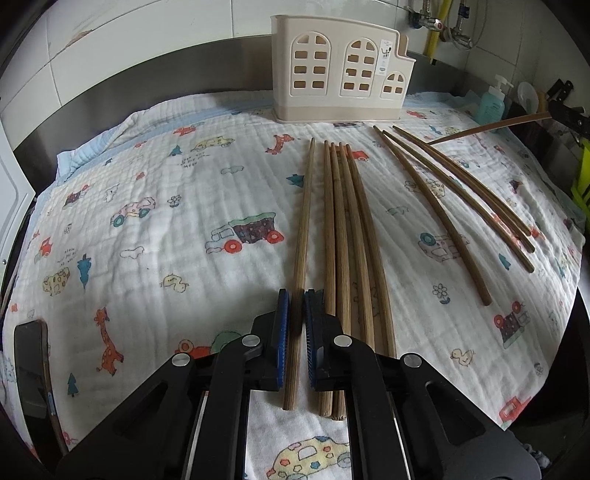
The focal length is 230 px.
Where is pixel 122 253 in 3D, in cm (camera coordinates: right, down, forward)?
(-13.8, 1.2, 14.0)

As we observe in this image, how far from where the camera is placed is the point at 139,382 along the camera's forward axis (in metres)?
0.089

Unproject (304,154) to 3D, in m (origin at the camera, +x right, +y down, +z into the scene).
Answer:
(0.006, -0.084, 0.216)

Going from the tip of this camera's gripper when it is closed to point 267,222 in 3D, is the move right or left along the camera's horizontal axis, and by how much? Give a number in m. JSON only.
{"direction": "left", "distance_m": 0.022}

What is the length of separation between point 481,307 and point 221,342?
0.586ft

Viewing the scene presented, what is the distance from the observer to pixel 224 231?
0.156 meters

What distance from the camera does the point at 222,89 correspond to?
0.297 metres

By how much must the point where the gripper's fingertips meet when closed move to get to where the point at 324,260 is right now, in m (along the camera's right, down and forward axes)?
(0.017, -0.021, 0.015)

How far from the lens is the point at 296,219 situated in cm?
16.5

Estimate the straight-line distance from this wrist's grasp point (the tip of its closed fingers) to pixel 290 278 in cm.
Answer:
1.3

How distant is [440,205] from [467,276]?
7.5 cm

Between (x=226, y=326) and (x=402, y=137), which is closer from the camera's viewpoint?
(x=226, y=326)

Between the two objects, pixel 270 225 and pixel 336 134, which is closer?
pixel 270 225

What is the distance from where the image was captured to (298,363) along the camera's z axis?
0.107 m

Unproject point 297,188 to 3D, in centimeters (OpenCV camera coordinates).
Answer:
(0.0, -4.2, 18.5)

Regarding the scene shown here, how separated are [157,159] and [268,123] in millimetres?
144

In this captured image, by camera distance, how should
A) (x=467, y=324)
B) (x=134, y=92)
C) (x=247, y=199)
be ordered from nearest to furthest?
(x=467, y=324) < (x=247, y=199) < (x=134, y=92)

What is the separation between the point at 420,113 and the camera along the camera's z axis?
33.4 centimetres

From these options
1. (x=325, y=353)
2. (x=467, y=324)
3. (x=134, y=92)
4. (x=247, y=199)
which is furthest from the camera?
(x=134, y=92)

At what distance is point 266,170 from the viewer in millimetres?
199

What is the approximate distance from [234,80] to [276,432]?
419mm

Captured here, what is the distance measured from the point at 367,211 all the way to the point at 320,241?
0.151 feet

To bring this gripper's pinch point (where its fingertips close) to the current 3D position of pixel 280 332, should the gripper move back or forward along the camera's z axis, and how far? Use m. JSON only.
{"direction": "back", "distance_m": 0.046}

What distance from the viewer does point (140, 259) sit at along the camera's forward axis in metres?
0.139

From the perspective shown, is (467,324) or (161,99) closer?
(467,324)

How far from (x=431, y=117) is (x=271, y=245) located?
1.301 ft

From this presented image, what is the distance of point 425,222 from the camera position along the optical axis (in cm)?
16.8
